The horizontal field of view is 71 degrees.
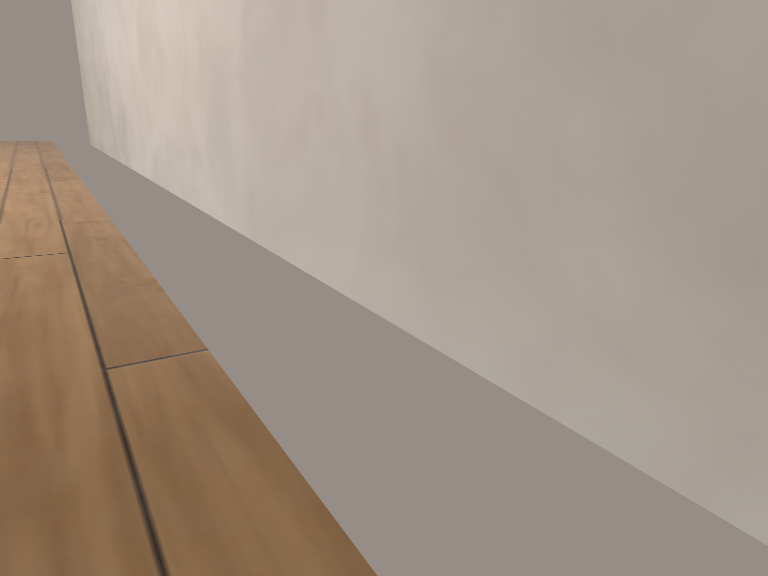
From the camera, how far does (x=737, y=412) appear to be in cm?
39.9

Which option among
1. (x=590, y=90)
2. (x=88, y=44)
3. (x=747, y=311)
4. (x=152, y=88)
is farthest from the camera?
(x=88, y=44)

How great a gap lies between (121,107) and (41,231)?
5.707 feet

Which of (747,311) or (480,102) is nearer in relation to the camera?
(747,311)

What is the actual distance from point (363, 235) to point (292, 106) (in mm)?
327

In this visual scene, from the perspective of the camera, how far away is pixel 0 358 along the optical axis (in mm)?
650

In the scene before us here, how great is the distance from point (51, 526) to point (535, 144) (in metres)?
0.52

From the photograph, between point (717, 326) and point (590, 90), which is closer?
point (717, 326)

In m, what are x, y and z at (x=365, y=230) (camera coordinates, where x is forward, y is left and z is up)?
(0.827, 0.028, 0.088)

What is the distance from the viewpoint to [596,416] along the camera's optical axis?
1.666 feet

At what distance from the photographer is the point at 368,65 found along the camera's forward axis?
2.481 ft

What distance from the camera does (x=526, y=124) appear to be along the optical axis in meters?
0.53

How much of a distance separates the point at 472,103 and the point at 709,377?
0.36 metres

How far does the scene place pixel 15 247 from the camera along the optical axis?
116.5 centimetres

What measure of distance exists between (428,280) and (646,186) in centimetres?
32.0

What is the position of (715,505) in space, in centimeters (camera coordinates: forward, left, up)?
(42.3, -26.0, -17.1)

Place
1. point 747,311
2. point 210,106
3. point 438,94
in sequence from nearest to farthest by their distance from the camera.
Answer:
point 747,311 < point 438,94 < point 210,106

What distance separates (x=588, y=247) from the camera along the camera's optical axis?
0.49 meters

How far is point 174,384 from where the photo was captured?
0.60m

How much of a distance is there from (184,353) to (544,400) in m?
0.44

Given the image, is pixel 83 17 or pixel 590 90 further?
pixel 83 17

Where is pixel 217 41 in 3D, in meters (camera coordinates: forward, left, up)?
(1.308, 0.405, 0.599)

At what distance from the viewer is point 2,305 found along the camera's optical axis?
0.82 m
